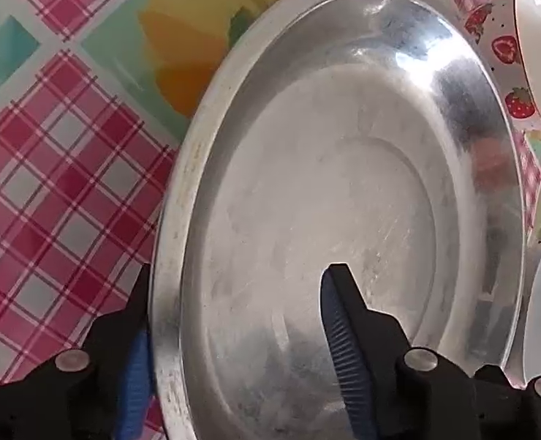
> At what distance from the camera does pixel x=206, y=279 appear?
~146 millimetres.
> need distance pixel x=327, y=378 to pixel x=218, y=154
~104 millimetres.
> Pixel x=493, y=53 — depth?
~257 millimetres.
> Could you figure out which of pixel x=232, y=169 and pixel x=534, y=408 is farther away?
Pixel x=232, y=169.
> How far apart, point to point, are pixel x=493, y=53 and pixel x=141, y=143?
~233 millimetres.
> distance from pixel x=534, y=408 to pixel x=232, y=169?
~116 millimetres.
